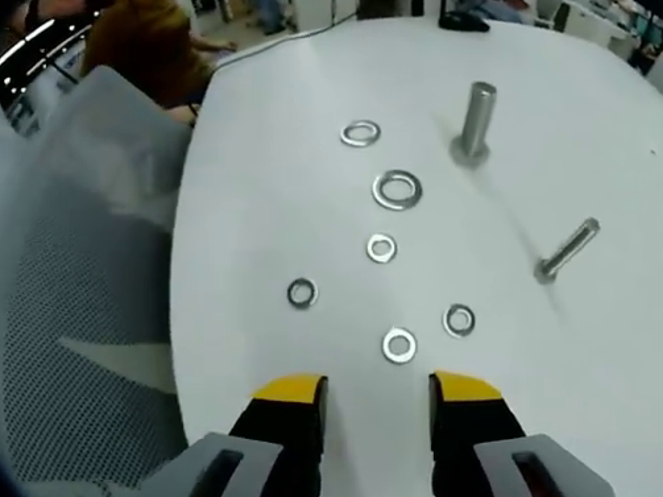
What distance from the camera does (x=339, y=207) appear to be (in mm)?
193

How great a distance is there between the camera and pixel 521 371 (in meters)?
0.118

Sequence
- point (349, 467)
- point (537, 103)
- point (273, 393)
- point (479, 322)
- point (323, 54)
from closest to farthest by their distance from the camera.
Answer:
1. point (273, 393)
2. point (349, 467)
3. point (479, 322)
4. point (537, 103)
5. point (323, 54)

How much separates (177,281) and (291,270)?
0.094m

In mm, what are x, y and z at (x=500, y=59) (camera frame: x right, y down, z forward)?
(239, -284, 288)

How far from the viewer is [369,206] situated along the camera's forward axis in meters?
0.189

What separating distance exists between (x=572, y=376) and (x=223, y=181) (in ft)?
0.985

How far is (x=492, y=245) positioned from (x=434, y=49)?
1.095 feet

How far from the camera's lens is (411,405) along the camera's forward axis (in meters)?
0.124

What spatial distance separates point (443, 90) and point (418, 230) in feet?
0.621

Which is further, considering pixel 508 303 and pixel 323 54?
pixel 323 54

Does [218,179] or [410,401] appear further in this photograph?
[218,179]

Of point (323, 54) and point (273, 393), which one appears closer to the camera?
point (273, 393)

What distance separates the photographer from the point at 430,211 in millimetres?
178

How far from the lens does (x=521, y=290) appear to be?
14.0 cm

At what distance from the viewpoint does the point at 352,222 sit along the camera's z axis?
185mm

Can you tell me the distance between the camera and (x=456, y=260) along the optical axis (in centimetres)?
15.8

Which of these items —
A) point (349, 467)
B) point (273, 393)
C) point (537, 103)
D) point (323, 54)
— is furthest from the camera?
point (323, 54)

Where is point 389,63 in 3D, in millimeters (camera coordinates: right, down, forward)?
(68, -237, 297)

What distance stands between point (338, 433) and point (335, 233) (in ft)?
0.397

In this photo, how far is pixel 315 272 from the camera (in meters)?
0.172

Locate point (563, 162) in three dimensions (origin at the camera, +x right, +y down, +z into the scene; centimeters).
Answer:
(20.7, -8.1, 18.0)

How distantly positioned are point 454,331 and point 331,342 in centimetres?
6.8
